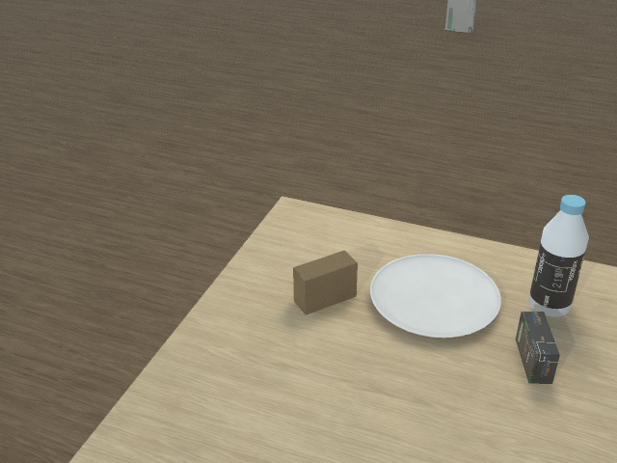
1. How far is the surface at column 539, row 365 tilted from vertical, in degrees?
0
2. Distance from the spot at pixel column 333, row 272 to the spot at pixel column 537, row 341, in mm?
287
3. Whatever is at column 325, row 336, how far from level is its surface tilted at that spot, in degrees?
0
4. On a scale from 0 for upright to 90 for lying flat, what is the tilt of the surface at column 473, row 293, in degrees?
90
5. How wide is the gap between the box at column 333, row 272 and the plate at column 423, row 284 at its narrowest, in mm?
20
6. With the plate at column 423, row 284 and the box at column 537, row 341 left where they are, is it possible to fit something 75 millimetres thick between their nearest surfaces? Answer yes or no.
No.
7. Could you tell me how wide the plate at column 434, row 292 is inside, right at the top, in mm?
182
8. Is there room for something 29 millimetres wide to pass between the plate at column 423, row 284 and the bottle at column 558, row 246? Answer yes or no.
Yes.
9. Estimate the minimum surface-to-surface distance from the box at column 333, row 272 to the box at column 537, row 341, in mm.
232
